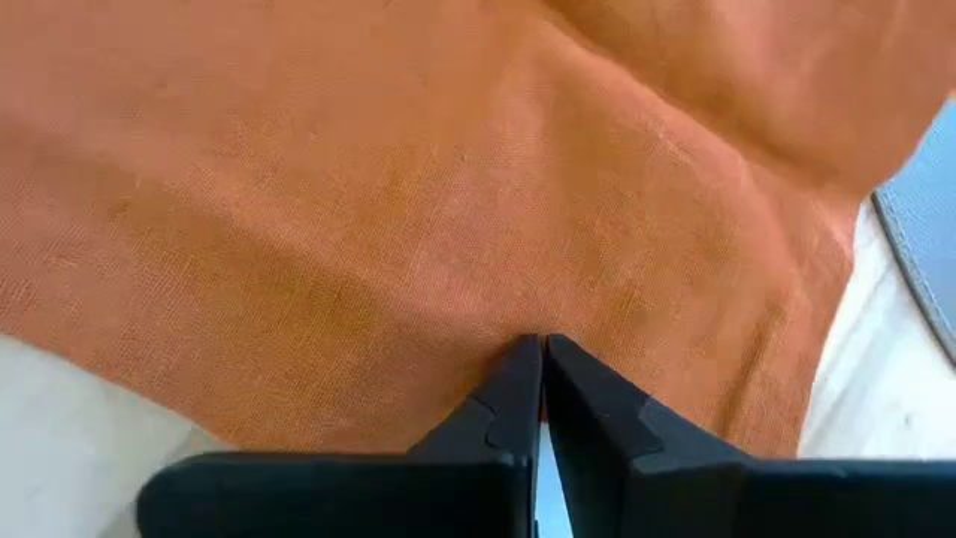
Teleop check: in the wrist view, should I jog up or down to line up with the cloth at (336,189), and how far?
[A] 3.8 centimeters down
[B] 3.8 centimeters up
[B] 3.8 centimeters up
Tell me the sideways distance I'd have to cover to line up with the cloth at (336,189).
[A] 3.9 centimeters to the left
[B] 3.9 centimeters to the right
[A] 3.9 centimeters to the left
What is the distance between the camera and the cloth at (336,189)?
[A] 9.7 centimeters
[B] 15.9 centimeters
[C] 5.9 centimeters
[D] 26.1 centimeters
[A] 9.7 centimeters
